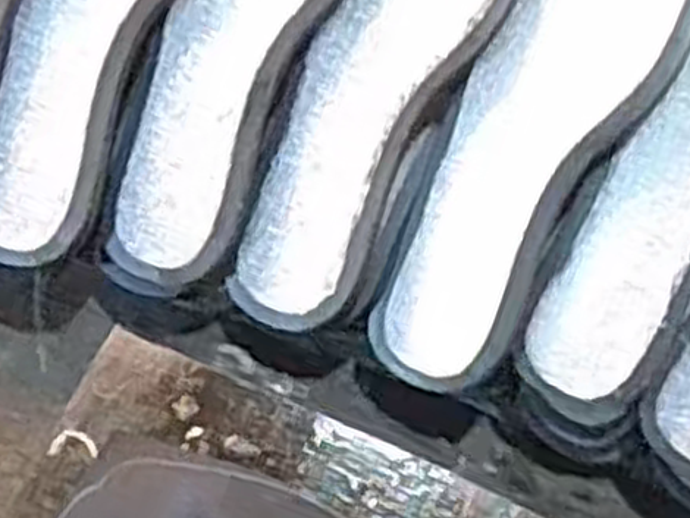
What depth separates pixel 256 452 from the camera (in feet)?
1.523

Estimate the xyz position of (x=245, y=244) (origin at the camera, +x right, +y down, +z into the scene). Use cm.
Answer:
(-4.5, -0.7, 50.4)

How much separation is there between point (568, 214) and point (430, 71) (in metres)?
0.088

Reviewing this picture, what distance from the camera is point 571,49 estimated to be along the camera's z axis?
1.578 feet

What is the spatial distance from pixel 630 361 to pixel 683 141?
0.098 m

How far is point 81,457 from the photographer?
1.545 feet

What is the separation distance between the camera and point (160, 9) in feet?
1.631

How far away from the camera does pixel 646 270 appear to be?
18.74 inches

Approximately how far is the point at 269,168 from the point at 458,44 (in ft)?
0.334

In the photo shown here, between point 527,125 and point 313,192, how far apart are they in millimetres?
99

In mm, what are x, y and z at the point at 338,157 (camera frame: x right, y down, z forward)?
(-3, -45, 490)

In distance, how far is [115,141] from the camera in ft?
1.627

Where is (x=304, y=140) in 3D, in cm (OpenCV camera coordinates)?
(-1.8, -5.4, 49.7)

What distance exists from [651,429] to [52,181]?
288 mm

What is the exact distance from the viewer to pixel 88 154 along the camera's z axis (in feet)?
1.608

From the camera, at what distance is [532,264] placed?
1.573ft

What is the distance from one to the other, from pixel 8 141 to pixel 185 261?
0.324ft

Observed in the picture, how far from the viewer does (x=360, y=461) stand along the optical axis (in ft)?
1.533
